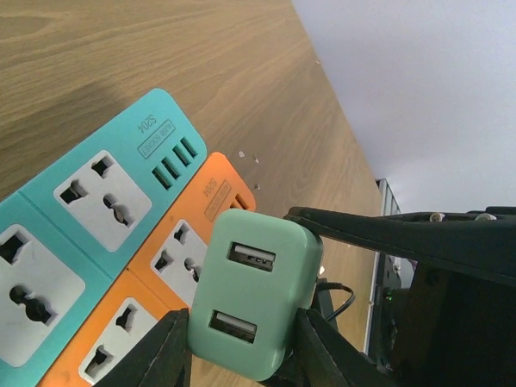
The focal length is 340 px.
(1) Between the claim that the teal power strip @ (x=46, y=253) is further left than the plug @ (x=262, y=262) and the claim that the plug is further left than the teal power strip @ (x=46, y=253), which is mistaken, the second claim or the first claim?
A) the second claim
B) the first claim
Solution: A
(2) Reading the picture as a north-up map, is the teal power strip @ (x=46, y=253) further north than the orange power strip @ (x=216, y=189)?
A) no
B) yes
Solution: A
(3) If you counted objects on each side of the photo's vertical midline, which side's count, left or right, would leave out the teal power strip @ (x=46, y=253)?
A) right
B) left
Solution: A
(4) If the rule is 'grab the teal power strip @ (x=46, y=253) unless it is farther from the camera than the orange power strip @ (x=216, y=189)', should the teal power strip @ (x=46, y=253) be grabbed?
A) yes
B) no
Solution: A
